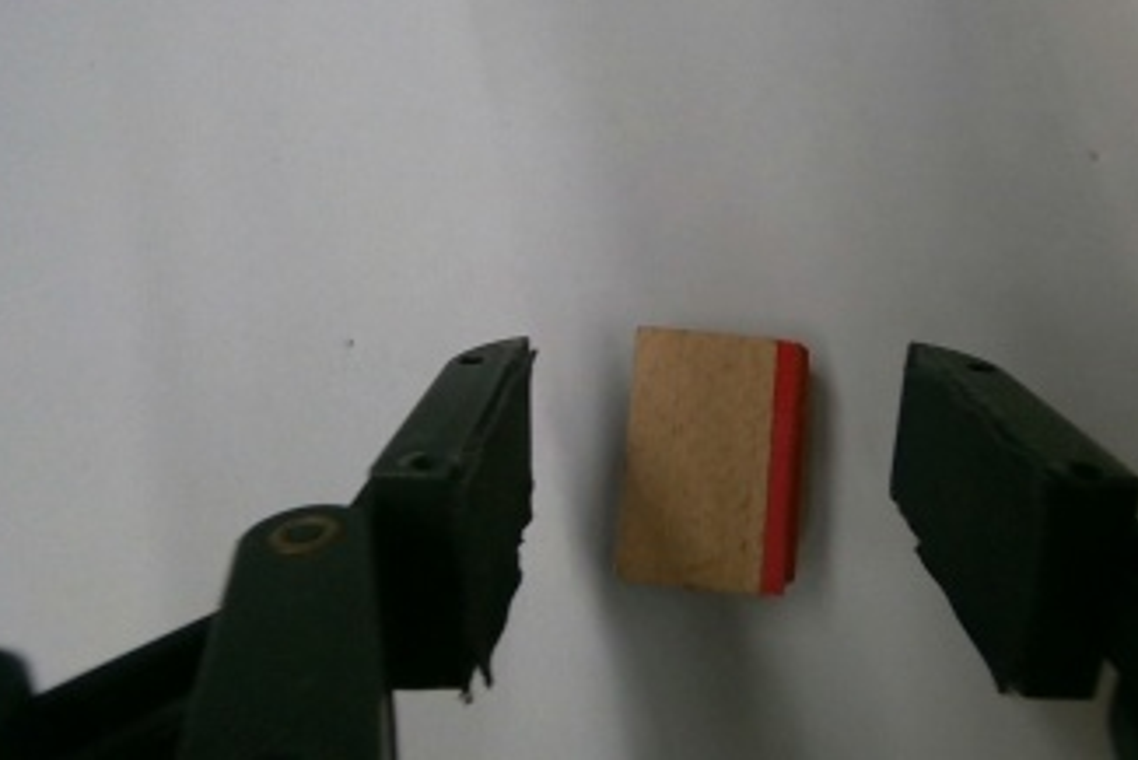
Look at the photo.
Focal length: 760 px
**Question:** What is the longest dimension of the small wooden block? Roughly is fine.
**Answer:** Around 3 cm, longest side.

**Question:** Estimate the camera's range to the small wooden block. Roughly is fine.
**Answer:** Roughly 11 cm.

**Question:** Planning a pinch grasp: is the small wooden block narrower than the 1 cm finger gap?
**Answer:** No

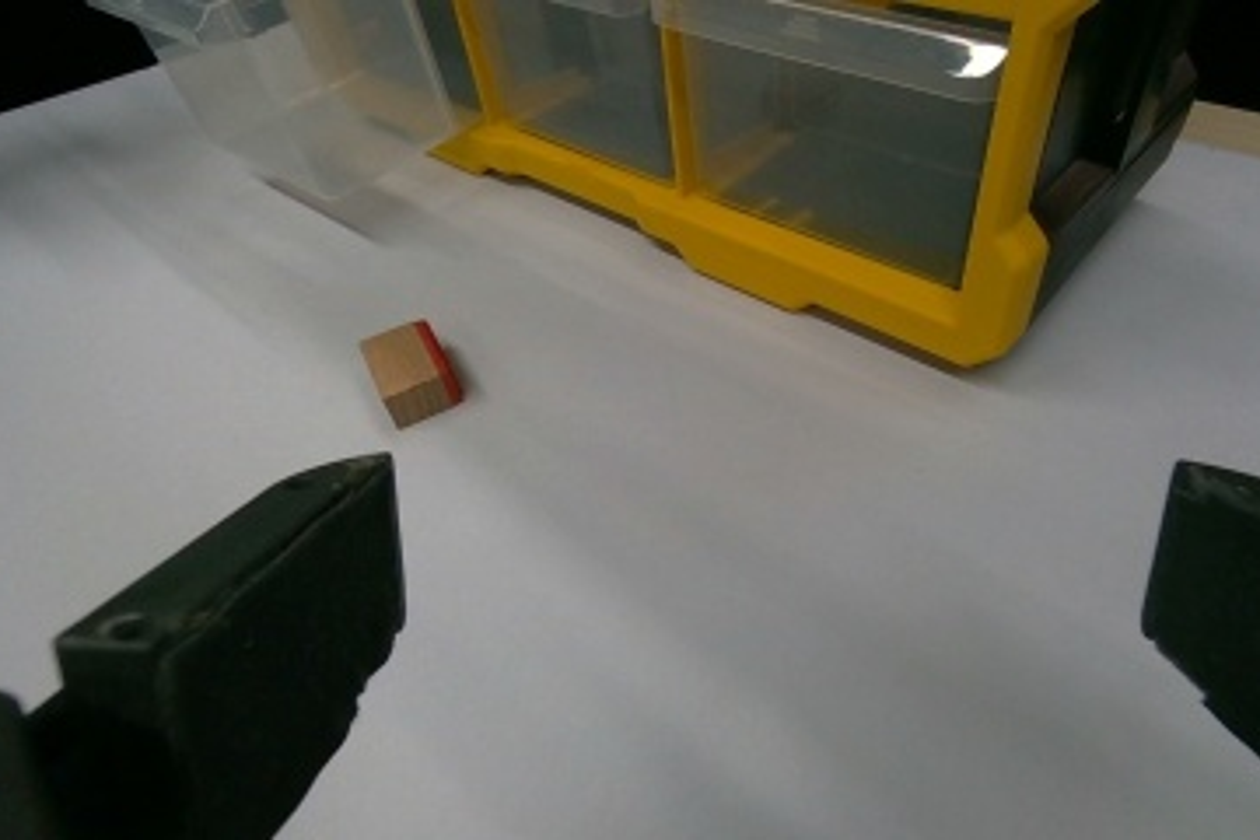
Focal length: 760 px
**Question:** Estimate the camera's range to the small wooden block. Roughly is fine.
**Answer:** Roughly 25 cm.

